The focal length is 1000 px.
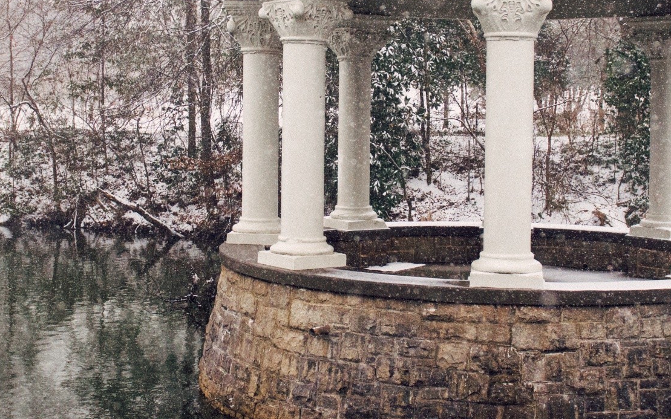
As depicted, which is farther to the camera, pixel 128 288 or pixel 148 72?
pixel 148 72

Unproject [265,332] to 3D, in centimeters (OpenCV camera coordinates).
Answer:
(-61, 107, 875)

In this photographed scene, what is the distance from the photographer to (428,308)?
7.85 meters

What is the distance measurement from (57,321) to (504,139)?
8.37m

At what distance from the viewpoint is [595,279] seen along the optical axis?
431 inches

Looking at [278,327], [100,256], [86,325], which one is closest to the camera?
[278,327]

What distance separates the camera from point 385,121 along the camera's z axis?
68.3 ft

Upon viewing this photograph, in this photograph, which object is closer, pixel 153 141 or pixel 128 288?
pixel 128 288

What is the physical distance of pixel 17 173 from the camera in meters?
26.4

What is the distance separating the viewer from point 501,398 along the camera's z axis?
25.2 feet

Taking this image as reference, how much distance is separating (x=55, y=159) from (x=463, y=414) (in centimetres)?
1967

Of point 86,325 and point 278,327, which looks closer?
point 278,327

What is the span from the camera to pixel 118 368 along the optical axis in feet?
37.5

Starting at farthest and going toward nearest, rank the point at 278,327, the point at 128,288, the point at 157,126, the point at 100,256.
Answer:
the point at 157,126 > the point at 100,256 > the point at 128,288 > the point at 278,327

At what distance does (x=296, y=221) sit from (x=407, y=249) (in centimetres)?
370

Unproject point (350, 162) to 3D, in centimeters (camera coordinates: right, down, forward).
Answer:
(18, -58, 1216)

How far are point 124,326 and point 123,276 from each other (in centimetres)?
434

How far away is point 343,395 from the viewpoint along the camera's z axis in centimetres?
811

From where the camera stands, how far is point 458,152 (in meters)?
26.2

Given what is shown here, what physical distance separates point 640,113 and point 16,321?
550 inches

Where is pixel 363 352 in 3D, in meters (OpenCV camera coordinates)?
(0.23, 1.14, 8.04)

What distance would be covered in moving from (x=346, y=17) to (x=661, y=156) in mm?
4598

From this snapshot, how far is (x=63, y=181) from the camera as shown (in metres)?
25.4
